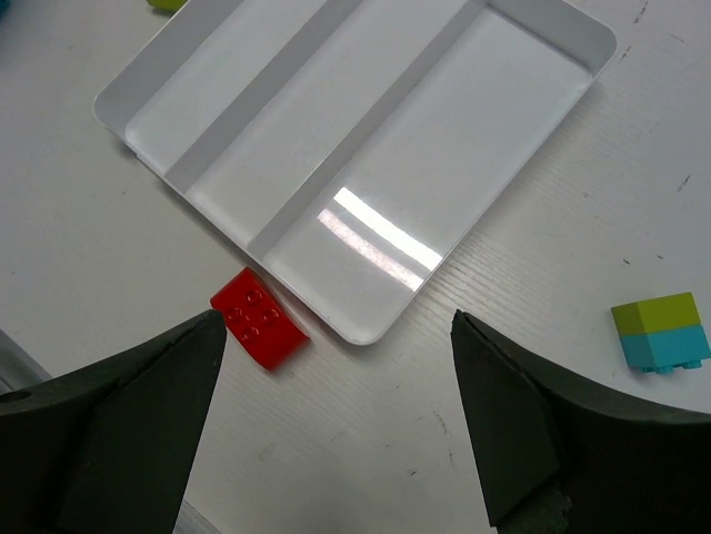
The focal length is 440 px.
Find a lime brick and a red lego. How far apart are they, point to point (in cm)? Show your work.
Lime brick: pixel (672, 312), depth: about 24.7 cm
Red lego: pixel (260, 325), depth: about 26.5 cm
Offset in the image plane: about 24.0 cm
Depth offset = 26.5 - 24.7 = 1.8 cm
Straight-line distance = sqrt(offset in the image plane^2 + depth offset^2) = sqrt(24.0^2 + 1.8^2) = 24.1 cm
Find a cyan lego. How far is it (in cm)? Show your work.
Position in the image: (680, 347)
Edge pixels: (663, 332), (669, 372)
Size in the image = sqrt((669 - 663)^2 + (372 - 332)^2) = 40 px
Real size: about 2.3 cm
Depth = focal length * real size / size in the image = 440 * 2.3 / 40 = 25.3 cm
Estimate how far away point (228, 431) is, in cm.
28.8
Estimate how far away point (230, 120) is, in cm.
31.7
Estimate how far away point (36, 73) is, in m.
0.359
